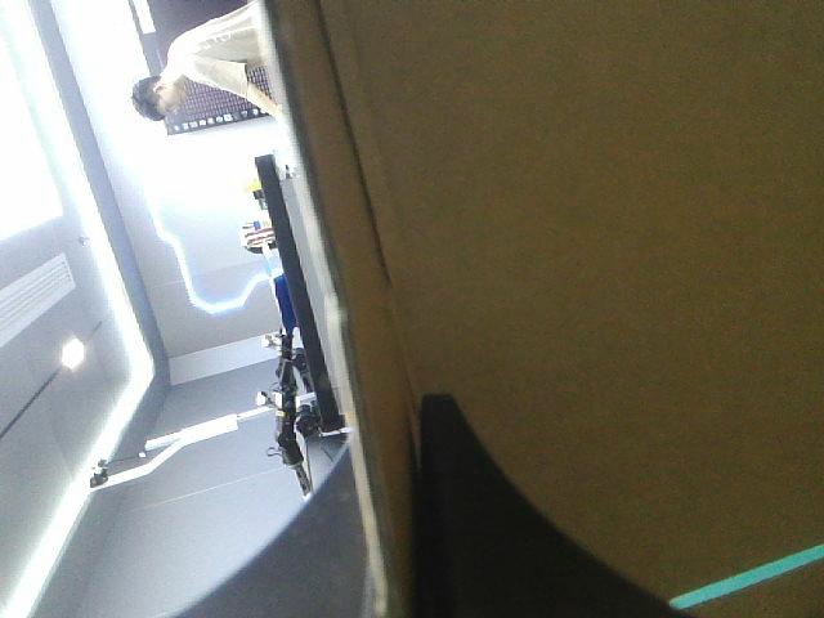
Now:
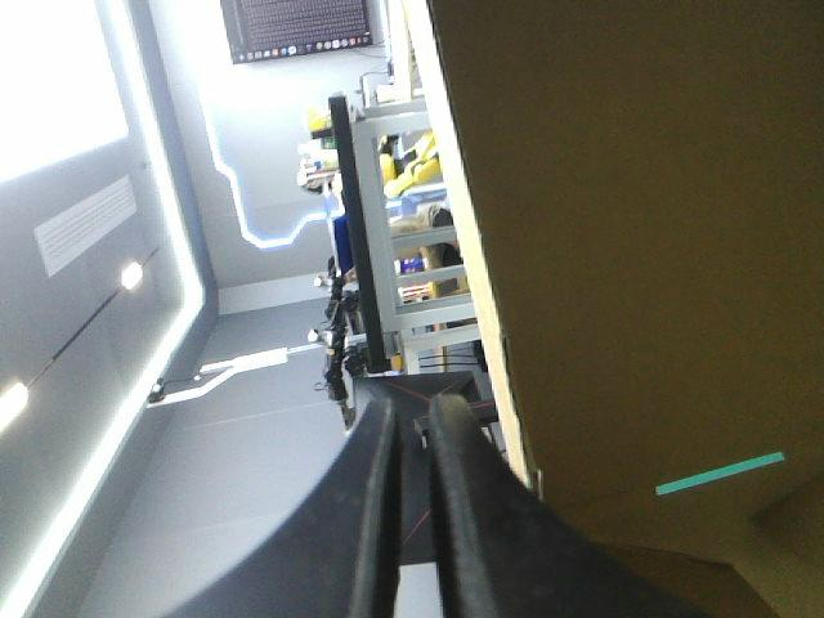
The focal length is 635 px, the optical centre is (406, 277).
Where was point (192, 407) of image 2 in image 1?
[138, 487]
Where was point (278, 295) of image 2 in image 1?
[231, 360]
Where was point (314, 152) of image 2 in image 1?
[254, 213]
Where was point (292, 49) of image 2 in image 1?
[228, 116]
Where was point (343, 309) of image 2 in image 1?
[292, 368]
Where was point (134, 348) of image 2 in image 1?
[78, 431]
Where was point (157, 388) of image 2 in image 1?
[99, 470]
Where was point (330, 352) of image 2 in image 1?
[280, 414]
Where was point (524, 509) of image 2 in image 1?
on the gripper
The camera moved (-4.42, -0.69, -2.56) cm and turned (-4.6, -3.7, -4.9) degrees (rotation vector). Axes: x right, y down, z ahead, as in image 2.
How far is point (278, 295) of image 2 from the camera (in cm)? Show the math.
Match in image 1: (231, 360)
Lens distortion: small
Without the rotation = (231, 360) rotated by (4.6, 3.7, 4.9) degrees = (271, 295)
Disparity in x = 271 - 278 = -7 px, too small to triangulate
Depth by eye ~ 535.1 cm
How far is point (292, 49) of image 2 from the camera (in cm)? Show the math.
Match in image 1: (228, 116)
Lens distortion: small
Without the rotation = (228, 116) rotated by (4.6, 3.7, 4.9) degrees = (284, 50)
Disparity in x = 284 - 292 = -8 px, too small to triangulate
Depth by eye ~ 538.0 cm
